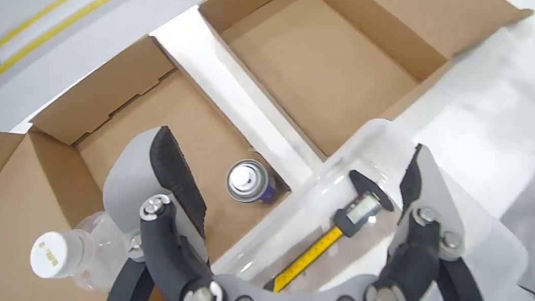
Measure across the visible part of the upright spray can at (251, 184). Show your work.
Actual span ≈ 4.3 cm
Opposite edges: (251, 203), (252, 159)
Span in the image = sqrt((252 - 251)^2 + (203 - 159)^2) = 44 px
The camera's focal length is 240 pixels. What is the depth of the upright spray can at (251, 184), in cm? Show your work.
Depth = focal length * actual span / span in the image = 240 * 4.3 / 44 = 23.5 cm
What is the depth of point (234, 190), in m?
0.233
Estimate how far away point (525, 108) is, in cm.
36.2
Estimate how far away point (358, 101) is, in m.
0.373
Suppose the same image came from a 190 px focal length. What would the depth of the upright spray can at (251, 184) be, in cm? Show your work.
Depth = focal length * actual span / span in the image = 190 * 4.3 / 44 = 18.6 cm
